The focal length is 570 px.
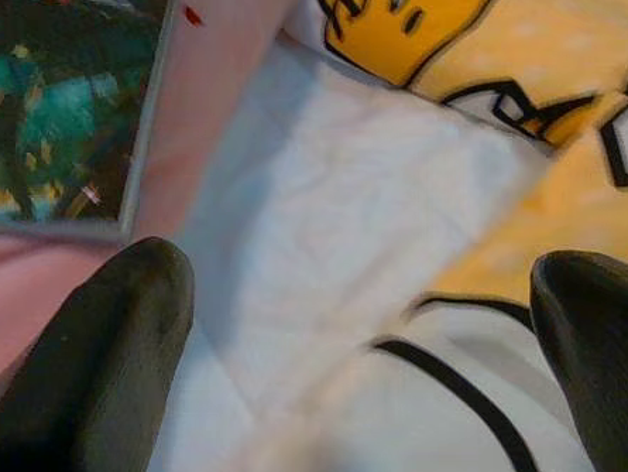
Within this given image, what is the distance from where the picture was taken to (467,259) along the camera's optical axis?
19.5cm

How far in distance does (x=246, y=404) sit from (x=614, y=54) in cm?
20.3

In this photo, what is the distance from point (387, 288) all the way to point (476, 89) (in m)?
0.116

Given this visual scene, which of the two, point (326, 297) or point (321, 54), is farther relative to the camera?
point (321, 54)

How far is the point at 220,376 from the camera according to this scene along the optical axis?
0.684 feet

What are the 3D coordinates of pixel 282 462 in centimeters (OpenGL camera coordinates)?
(-0.9, -6.5, -16.6)

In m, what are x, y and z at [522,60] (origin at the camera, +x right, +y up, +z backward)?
(0.096, 0.080, -0.257)

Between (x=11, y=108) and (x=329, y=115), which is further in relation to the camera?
(x=329, y=115)

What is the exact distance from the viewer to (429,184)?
0.831 ft

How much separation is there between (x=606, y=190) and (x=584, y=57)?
3.28 inches

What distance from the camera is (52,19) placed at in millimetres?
205

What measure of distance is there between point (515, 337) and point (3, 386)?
0.463 feet

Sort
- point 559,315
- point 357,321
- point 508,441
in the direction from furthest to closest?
point 357,321 → point 508,441 → point 559,315

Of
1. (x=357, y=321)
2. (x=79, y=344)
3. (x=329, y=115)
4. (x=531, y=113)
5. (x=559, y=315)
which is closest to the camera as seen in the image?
(x=79, y=344)

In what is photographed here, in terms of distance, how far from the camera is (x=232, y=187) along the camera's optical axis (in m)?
0.277

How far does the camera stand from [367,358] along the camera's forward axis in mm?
177

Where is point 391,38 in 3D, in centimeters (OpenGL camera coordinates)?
(4.2, 10.7, -30.7)

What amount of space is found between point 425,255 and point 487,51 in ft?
0.370

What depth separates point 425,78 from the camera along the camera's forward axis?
29.2 cm

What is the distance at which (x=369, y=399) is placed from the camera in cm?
16.9

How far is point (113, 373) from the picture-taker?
0.066 meters

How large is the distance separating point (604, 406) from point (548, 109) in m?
0.190

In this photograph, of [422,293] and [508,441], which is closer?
[508,441]
